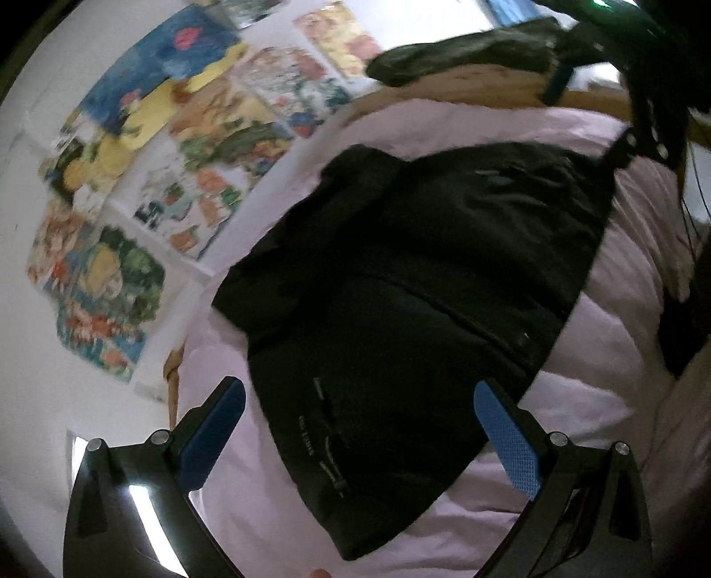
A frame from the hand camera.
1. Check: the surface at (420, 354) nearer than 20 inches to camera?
Yes.
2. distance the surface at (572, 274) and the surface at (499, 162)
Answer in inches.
6.7 inches
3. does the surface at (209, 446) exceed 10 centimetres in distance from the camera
No.
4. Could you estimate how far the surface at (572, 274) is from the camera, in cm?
Roughly 17.8 centimetres from the viewpoint.
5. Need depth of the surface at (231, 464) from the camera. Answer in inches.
About 11.3 inches.
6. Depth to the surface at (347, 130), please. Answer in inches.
27.6 inches.
